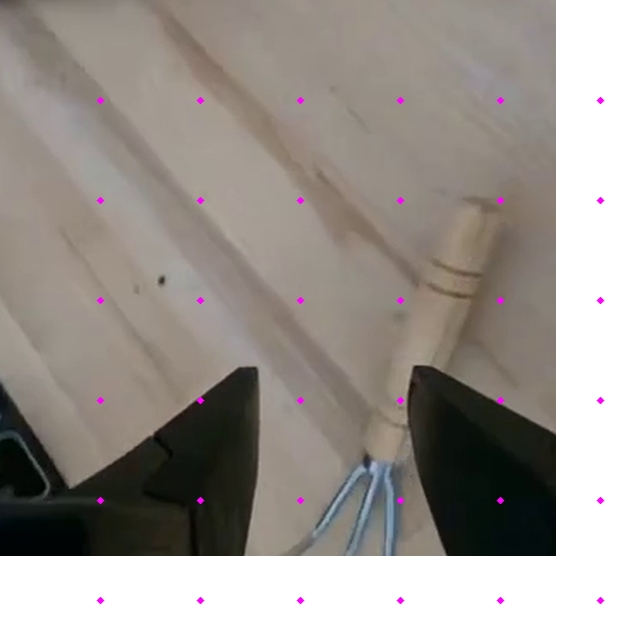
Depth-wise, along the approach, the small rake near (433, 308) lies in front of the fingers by 0.073 m.
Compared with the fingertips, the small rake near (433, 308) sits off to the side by 0.041 m right.
